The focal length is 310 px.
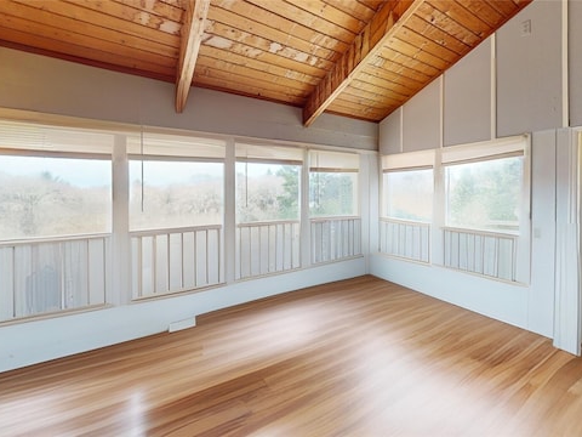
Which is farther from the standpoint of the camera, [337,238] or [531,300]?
[337,238]

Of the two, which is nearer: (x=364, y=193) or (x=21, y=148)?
(x=21, y=148)

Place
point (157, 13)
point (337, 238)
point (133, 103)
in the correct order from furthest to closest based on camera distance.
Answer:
point (337, 238)
point (133, 103)
point (157, 13)

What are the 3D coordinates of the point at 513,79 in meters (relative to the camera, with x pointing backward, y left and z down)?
(-3.12, -2.35, -1.46)

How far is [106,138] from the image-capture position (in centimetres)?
322

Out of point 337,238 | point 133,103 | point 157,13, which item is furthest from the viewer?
point 337,238

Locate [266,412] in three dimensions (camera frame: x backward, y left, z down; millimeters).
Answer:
(-2092, 154, 1279)

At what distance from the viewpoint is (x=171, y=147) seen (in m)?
3.57

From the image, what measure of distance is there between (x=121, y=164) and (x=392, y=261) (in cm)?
396

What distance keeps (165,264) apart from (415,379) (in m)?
2.74

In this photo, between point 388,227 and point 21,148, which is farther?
point 388,227

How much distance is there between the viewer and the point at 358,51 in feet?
10.7

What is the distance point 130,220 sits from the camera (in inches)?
133

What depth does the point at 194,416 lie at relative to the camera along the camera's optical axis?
6.85ft

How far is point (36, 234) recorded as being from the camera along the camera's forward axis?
9.81ft

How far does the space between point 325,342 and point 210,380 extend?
110 centimetres

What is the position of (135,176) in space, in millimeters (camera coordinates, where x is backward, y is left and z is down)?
(-3378, 1589, -433)

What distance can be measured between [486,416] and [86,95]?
4.11 m

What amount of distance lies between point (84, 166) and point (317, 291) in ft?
10.4

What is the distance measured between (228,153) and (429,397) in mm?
3256

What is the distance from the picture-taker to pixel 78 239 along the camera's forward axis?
313 cm

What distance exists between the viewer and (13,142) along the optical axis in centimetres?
286

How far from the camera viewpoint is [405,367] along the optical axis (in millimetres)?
2532
